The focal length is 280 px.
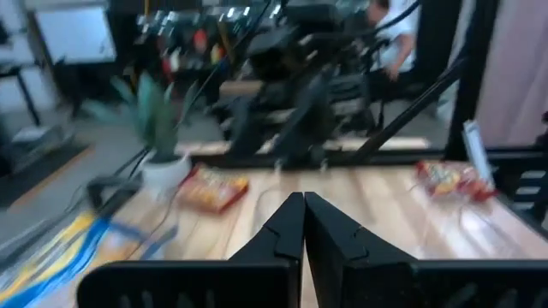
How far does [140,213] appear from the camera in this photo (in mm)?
550

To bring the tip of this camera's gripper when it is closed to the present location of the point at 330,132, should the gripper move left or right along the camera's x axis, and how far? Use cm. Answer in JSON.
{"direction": "right", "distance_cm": 4.9}

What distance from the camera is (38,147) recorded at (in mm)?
3132

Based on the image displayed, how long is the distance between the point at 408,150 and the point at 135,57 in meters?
3.950

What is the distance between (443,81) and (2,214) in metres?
2.784

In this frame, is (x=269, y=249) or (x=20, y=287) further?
(x=20, y=287)

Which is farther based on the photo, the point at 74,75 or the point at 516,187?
the point at 74,75

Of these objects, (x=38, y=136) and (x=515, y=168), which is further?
(x=38, y=136)

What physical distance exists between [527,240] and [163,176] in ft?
2.136

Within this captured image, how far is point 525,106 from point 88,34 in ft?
17.332

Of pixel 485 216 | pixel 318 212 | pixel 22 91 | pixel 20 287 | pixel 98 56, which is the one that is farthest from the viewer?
pixel 98 56

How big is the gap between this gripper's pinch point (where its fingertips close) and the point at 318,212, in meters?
0.025

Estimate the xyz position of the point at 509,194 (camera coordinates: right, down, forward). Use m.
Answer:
(0.610, 0.098, 0.719)

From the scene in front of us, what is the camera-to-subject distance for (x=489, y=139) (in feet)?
10.352

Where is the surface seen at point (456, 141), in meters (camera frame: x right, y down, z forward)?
(0.449, -0.039, 0.687)

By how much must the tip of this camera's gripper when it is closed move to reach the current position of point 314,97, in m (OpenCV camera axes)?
(0.027, -0.078, 0.166)

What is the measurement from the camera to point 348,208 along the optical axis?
542 millimetres

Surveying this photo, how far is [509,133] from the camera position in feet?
9.897

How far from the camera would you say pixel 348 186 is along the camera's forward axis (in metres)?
0.623

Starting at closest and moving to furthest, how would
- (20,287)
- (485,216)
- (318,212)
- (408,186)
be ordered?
(318,212) < (20,287) < (485,216) < (408,186)

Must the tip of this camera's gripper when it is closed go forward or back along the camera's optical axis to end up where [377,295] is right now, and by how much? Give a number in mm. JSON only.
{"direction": "back", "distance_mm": 64}

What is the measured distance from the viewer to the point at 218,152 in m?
0.783

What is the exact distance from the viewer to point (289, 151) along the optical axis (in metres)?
0.274

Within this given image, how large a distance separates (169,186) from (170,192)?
0.013 m

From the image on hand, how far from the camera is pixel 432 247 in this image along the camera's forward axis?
1.402 ft

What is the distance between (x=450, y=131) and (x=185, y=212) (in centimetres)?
65.3

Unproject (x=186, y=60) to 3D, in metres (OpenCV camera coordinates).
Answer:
(-1.207, -1.296, 3.690)
